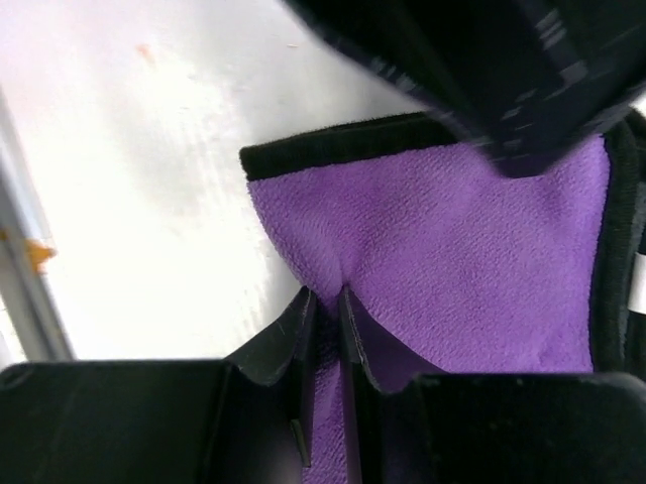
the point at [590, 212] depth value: 5.7 in
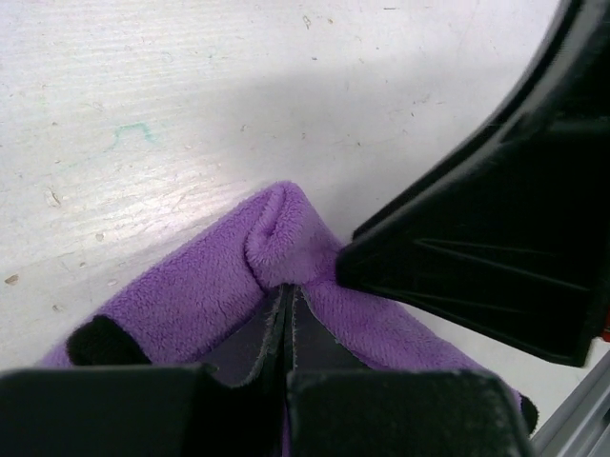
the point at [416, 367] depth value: 5.8 in
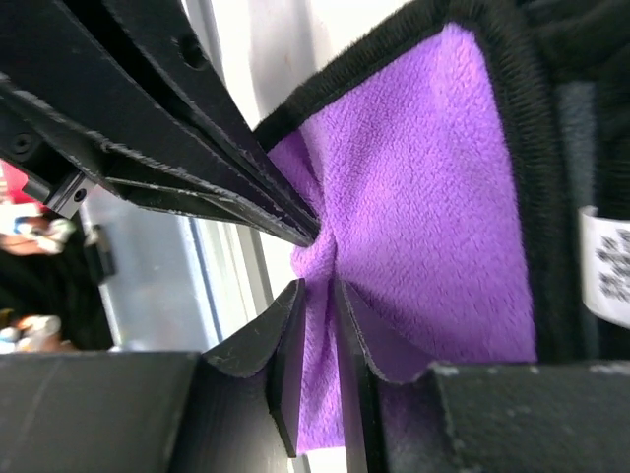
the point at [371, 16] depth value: 5.1 in
